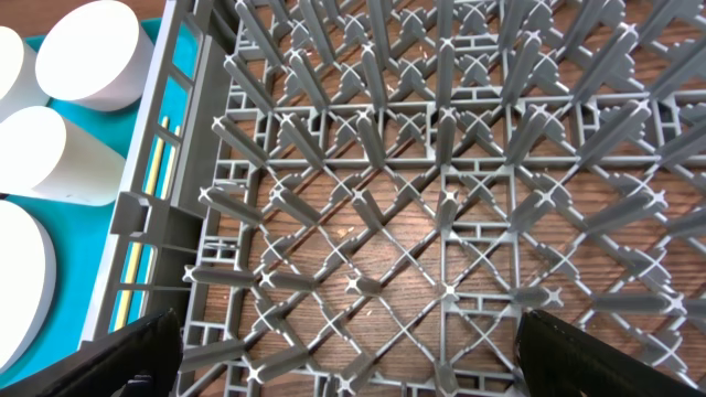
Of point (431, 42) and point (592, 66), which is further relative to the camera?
point (431, 42)

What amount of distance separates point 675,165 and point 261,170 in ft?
1.080

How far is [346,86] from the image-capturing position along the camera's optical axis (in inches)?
12.72

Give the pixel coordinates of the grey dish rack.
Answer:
(442, 199)

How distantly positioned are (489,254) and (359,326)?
4.55 inches

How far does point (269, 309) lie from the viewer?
0.910 ft

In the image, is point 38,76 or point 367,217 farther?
point 38,76

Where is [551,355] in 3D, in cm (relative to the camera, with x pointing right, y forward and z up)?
(4.6, 8.0, -3.6)

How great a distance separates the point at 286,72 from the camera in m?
0.350

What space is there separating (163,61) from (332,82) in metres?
0.148

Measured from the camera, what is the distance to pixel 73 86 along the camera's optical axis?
0.357m

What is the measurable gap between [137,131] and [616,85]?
1.226 ft

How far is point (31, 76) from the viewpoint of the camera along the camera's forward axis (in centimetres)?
39.5

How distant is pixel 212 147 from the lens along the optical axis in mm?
328

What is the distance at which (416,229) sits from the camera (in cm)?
29.4

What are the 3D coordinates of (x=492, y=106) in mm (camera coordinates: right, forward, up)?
(120, 300, 77)

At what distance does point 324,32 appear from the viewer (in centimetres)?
30.4
